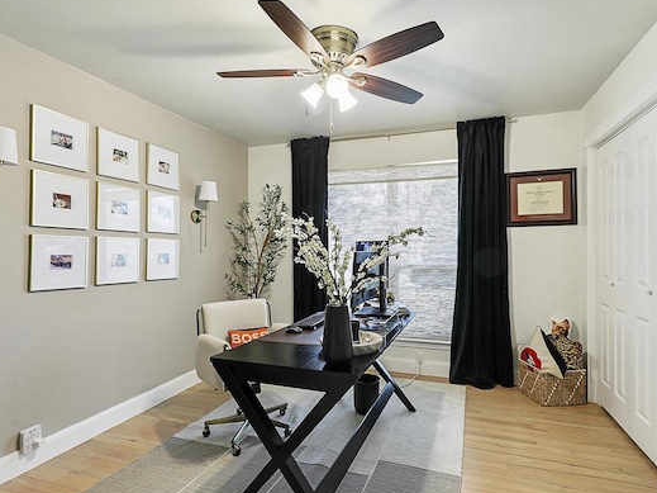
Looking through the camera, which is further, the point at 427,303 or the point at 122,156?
the point at 427,303

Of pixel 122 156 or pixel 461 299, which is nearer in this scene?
pixel 122 156

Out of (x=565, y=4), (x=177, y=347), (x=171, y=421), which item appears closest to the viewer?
(x=565, y=4)

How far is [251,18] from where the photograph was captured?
2066mm

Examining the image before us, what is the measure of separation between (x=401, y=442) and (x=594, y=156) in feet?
8.89

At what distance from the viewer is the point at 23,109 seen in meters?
2.41

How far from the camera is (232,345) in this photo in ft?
9.57

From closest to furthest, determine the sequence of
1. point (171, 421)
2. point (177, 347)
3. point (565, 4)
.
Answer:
point (565, 4) → point (171, 421) → point (177, 347)

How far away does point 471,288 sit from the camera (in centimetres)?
363

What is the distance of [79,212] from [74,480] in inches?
64.3

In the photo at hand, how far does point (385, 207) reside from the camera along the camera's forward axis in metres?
4.12

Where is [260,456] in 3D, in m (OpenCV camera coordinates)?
(-0.42, 1.31, 2.46)

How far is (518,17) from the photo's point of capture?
6.63 ft

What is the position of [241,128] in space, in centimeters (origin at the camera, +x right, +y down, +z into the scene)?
(-87, -119, 398)

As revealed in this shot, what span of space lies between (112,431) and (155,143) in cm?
224

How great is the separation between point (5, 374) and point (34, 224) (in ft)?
2.87

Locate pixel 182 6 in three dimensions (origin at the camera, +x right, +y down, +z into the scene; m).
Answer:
(-0.73, -1.20, 1.99)

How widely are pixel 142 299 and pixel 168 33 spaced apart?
2.01m

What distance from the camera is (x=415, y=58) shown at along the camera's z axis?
2471 millimetres

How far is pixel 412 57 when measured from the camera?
2.45 meters

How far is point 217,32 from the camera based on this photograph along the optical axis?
2208mm

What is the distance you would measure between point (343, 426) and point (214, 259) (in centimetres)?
215
